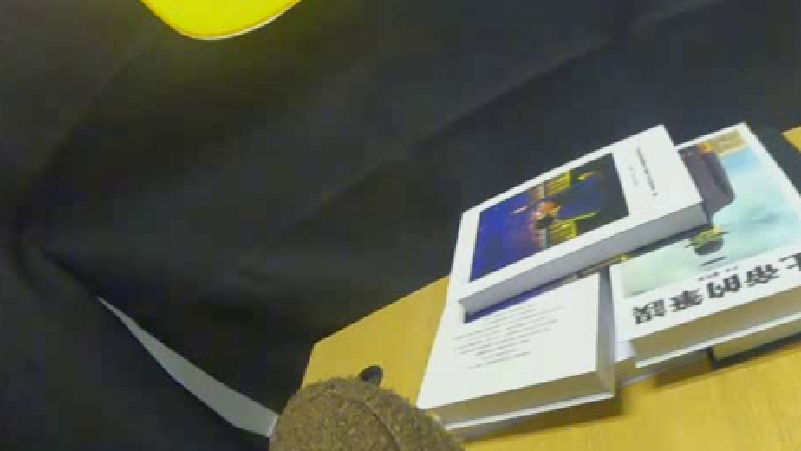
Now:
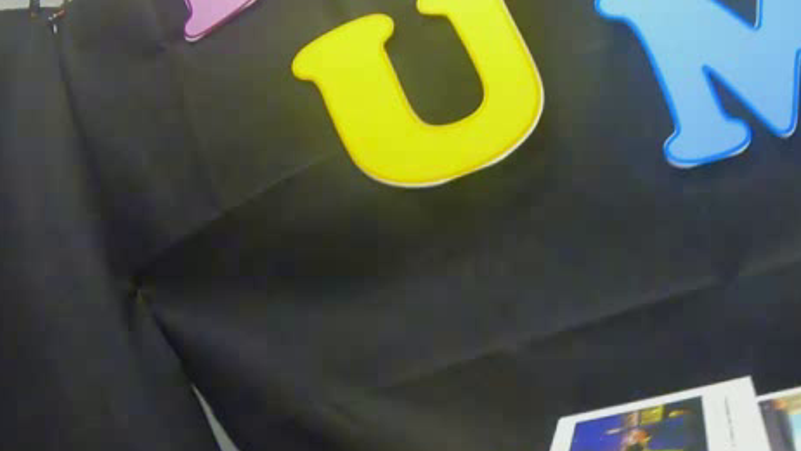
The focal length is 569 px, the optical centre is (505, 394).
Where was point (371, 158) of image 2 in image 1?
[192, 22]
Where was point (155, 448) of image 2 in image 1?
[90, 379]
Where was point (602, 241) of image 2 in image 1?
[457, 24]
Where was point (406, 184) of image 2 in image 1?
[235, 34]
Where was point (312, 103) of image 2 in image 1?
out of view
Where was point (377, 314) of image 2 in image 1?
[247, 167]
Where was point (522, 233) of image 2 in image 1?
[367, 38]
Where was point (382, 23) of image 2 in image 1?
out of view
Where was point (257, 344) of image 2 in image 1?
[146, 239]
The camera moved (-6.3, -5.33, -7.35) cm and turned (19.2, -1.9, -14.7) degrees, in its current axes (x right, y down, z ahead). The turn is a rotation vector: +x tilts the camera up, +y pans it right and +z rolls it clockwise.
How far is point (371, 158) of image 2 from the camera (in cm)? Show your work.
Same point in image 1: (192, 22)
Lens distortion: too large to triangulate
Depth ≈ 73.0 cm
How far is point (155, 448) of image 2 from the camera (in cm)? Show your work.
Same point in image 1: (90, 379)
Lens distortion: too large to triangulate
Depth ≈ 90.4 cm
